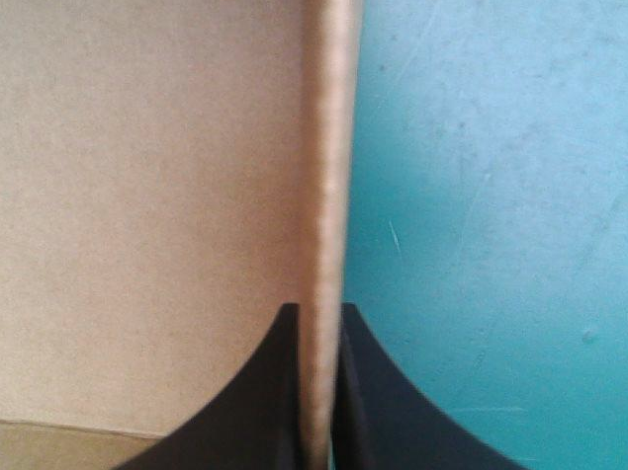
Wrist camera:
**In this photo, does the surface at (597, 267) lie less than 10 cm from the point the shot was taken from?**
no

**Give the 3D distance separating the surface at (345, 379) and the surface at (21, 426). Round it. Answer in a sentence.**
It's about 18 cm.

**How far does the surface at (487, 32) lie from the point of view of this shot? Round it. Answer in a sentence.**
I'd estimate 15 cm.

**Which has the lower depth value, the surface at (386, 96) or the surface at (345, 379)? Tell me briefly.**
The surface at (345, 379).

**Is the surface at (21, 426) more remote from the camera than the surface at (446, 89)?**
yes

